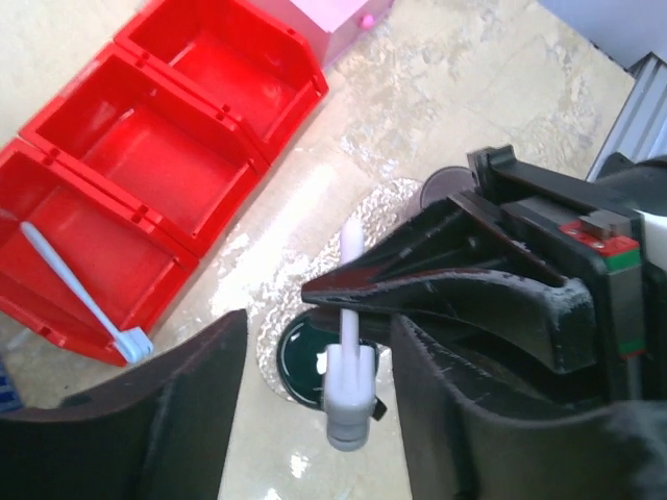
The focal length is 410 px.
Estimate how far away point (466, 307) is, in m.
0.12
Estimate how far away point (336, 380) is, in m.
0.14
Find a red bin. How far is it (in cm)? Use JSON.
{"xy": [155, 155], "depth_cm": 43.5}
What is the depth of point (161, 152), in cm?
43.7
